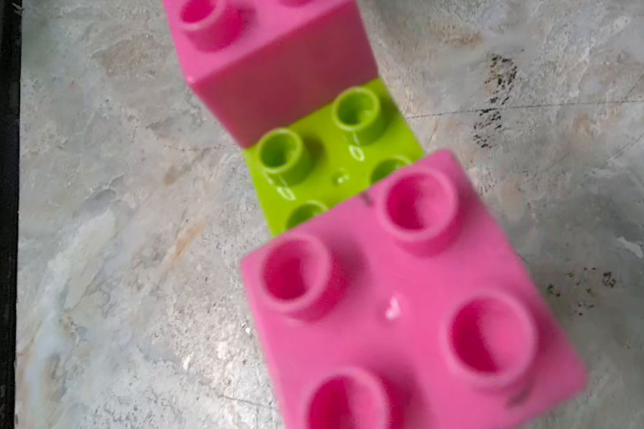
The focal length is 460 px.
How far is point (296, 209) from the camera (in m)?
0.085
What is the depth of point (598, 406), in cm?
17.3
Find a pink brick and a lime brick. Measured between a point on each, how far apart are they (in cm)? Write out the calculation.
Pink brick: at (269, 37), depth ≈ 7.9 cm
Lime brick: at (314, 161), depth ≈ 8.9 cm
Difference across the image ≈ 2.0 cm
Depth difference = 8.9 − 7.9 = 1.0 cm
Distance = √(difference across the image² + depth difference²) = √(2.0² + 1.0²) = 2.2 cm
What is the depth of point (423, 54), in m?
0.263
